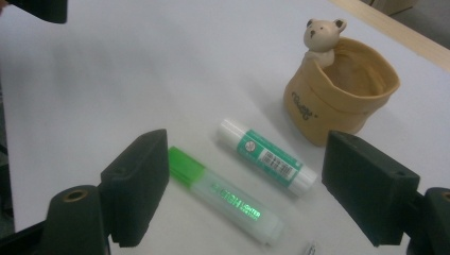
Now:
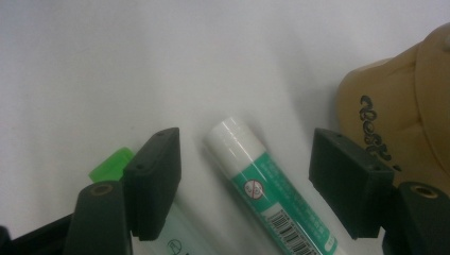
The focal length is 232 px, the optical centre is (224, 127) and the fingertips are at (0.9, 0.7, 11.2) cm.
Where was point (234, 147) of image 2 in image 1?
[233, 129]
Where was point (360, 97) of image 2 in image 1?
[291, 93]
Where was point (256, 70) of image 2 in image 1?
[235, 98]
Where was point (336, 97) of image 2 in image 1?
[283, 101]
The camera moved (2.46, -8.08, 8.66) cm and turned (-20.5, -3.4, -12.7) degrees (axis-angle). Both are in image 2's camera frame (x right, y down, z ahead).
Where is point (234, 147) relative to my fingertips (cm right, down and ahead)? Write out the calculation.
Match in image 1: (233, 129)
Lens distortion: small
Without the rotation = (233, 129) rotated by (20.5, 3.4, 12.7) degrees = (257, 47)
Parallax in y = 47 - 147 = -100 px
Pixels from centre = 47 - 127 = -80 px
Depth = (focal length × move down - pixels from centre × move ahead) / parallax = (232 × (-8.08) - (-80) × 8.66) / (-100) = (-1874.56 - (-692.8)) / (-100) = -1181.76 / (-100) = 11.8 cm
Right of the camera = (x - centre x) × depth / focal length = (234 - 224) × 11.8 / 232 = 0.5 cm
Down from the camera = (y - centre y) × depth / focal length = (147 - 127) × 11.8 / 232 = 1.0 cm
Offset = (right, down, depth) - fingertips = (0.5, 1.0, 11.8) - (0.9, 0.7, 11.2) = (-0.4, 0.3, 0.6) cm
Between the fingers? yes
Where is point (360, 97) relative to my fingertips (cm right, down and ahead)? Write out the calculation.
Match in image 1: (291, 93)
Lens distortion: small
Without the rotation = (291, 93) rotated by (20.5, 3.4, 12.7) degrees = (332, 19)
Parallax in y = 19 - 97 = -78 px
Pixels from centre = 19 - 127 = -108 px
Depth = (focal length × move down - pixels from centre × move ahead) / parallax = (232 × (-8.08) - (-108) × 8.66) / (-78) = (-1874.56 - (-935.28)) / (-78) = -939.28 / (-78) = 12.0 cm
Right of the camera = (x - centre x) × depth / focal length = (360 - 224) × 12.0 / 232 = 7.0 cm
Down from the camera = (y - centre y) × depth / focal length = (97 - 127) × 12.0 / 232 = -1.6 cm
Offset = (right, down, depth) - fingertips = (7.0, -1.6, 12.0) - (0.9, 0.7, 11.2) = (6.1, -2.3, 0.8) cm
Between the fingers? no
